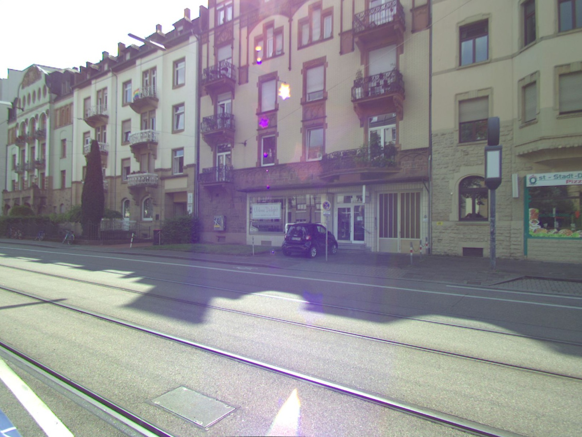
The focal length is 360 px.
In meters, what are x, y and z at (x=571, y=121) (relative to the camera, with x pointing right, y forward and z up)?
(10.38, 14.19, 3.50)

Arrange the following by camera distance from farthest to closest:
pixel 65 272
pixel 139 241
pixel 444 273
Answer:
pixel 139 241 → pixel 444 273 → pixel 65 272

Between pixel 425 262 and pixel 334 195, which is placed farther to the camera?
pixel 334 195

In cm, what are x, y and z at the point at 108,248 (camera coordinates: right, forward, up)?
(-1212, 2336, -196)

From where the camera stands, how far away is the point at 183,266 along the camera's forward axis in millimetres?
14111

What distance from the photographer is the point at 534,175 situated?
1555 centimetres

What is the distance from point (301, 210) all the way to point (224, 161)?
6931mm

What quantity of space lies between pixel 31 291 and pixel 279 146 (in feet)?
56.0

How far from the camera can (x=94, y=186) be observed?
83.7 ft

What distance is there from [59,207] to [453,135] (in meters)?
40.3

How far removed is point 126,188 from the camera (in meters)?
32.3

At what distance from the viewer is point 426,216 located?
17.9m

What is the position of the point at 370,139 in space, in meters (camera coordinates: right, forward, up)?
(4.07, 18.95, 3.94)

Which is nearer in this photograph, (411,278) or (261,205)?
(411,278)

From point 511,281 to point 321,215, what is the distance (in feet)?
49.3

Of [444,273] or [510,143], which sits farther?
[510,143]

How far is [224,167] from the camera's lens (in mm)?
25779

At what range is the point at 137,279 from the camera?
9.78m

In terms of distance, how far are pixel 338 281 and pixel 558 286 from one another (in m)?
6.26

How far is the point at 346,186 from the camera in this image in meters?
20.0

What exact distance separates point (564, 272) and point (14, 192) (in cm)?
5944

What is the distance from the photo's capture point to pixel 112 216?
27.9 meters

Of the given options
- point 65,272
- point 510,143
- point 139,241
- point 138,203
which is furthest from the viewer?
point 138,203
